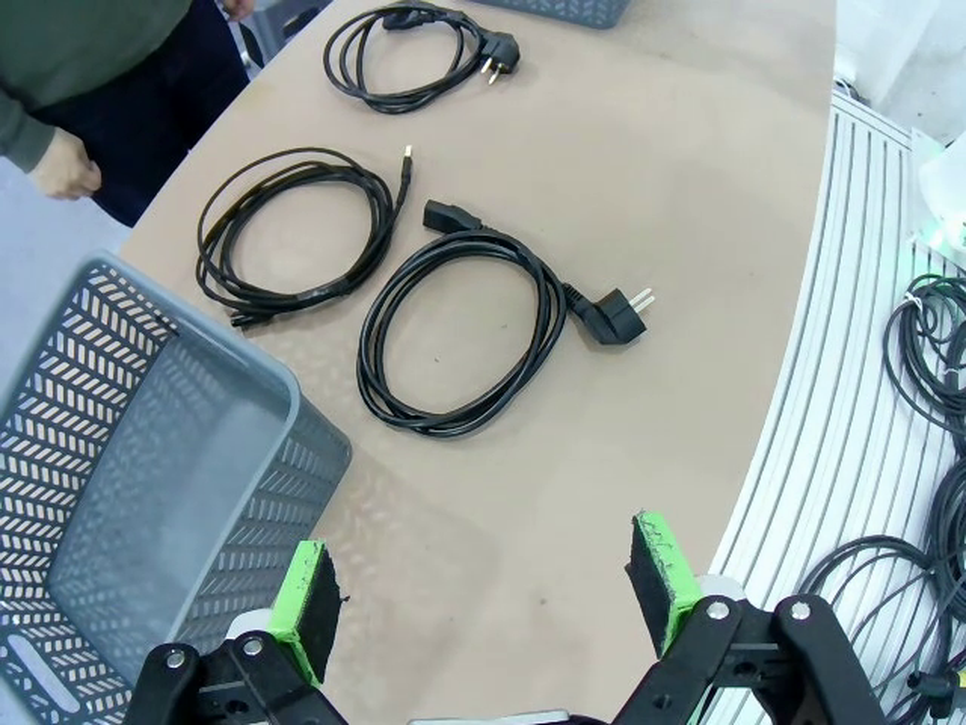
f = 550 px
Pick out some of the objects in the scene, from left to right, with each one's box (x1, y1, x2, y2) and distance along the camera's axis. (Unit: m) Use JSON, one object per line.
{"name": "gray plastic basket", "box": [0, 254, 350, 723], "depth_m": 0.382}
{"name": "black power cable", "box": [196, 147, 412, 328], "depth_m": 0.412}
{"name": "black power cable", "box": [323, 0, 519, 115], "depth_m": 0.464}
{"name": "black power cable", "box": [356, 201, 654, 438], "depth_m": 0.368}
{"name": "black power cable", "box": [883, 275, 966, 456], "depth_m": 0.514}

